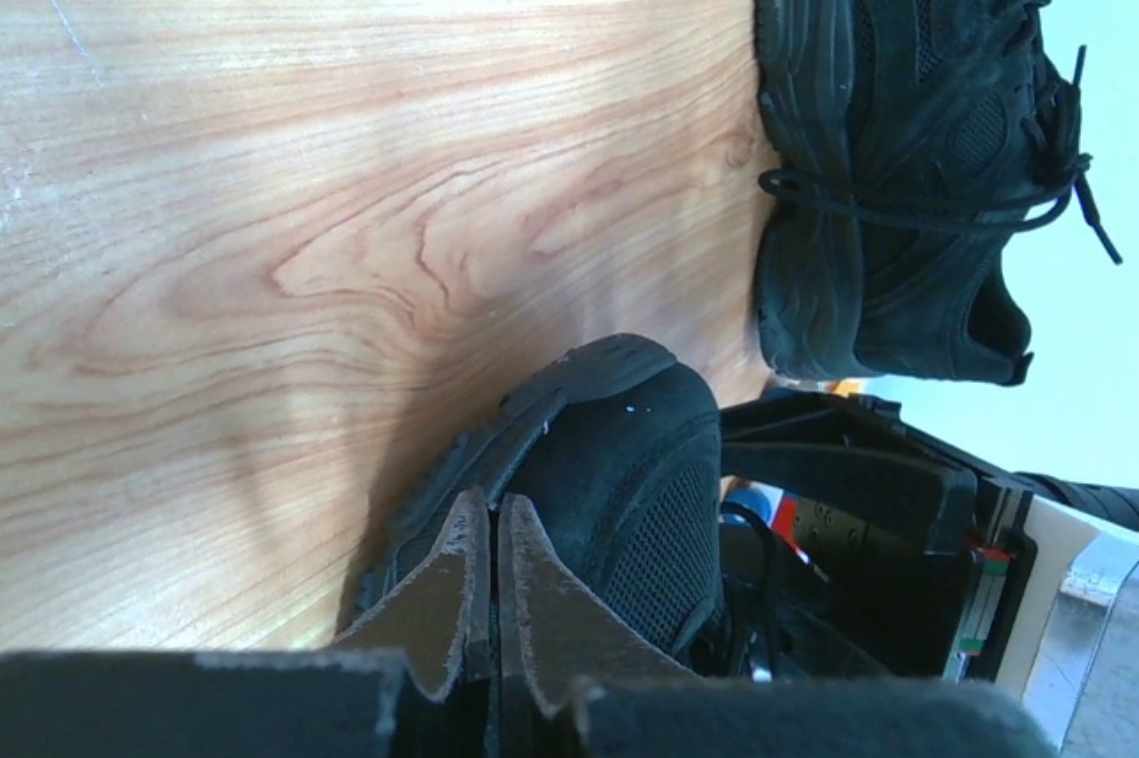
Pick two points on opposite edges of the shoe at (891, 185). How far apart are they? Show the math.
True size ≈ 11.5 cm
Edge pixels: (760, 185), (1086, 185)
Size in the image = 1086 − 760 = 326 px
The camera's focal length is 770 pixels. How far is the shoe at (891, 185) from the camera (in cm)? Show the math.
Distance from the camera = focal length × true size / size in the image = 770 × 11.5 / 326 = 27.2 cm
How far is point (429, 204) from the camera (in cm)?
17.1
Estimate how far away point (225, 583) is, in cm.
16.1
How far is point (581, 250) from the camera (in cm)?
22.9
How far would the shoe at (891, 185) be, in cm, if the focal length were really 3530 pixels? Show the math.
Distance from the camera = focal length × true size / size in the image = 3530 × 11.5 / 326 = 124.5 cm
